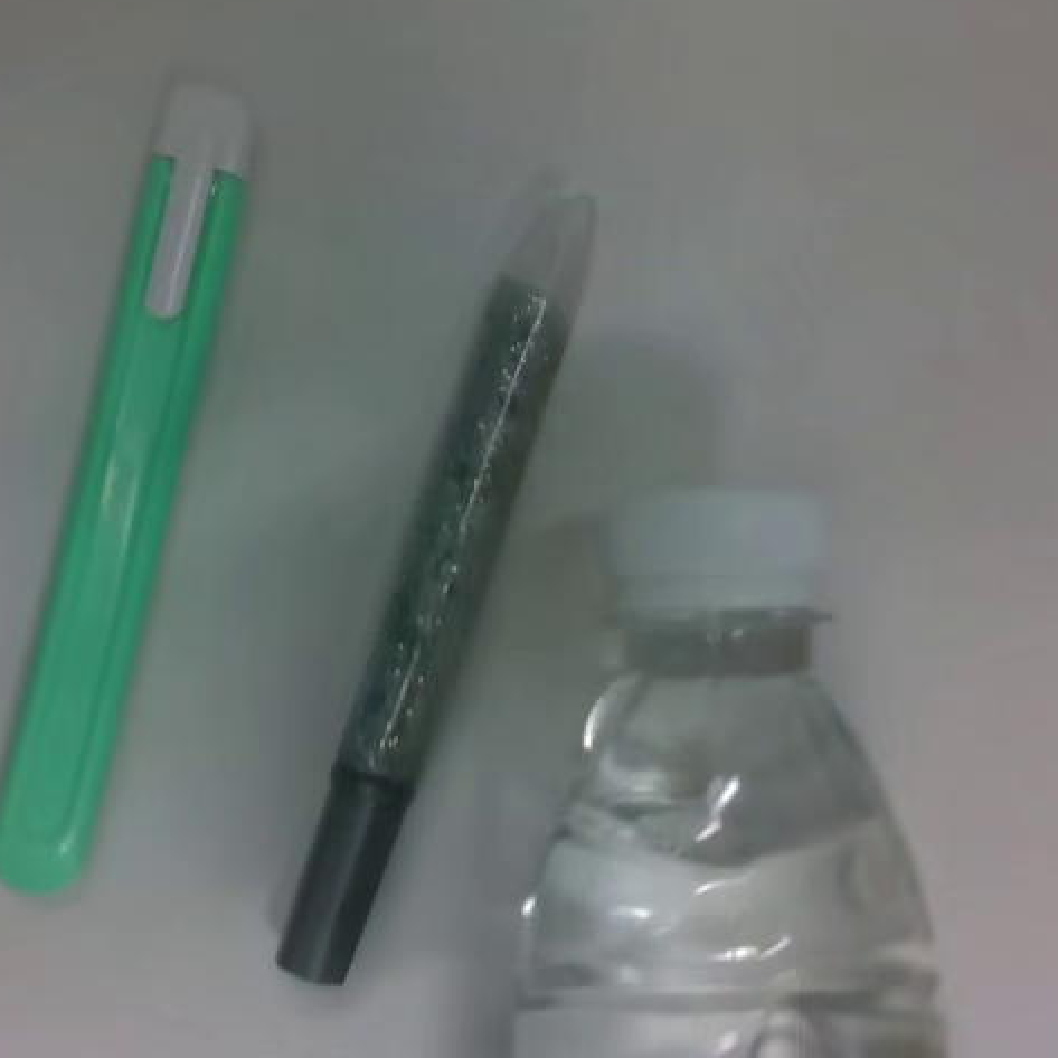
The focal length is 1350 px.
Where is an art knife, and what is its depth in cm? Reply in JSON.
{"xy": [110, 524], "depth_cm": 21.6}
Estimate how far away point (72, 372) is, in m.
0.222
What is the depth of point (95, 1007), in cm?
21.9
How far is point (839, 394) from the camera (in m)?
0.231
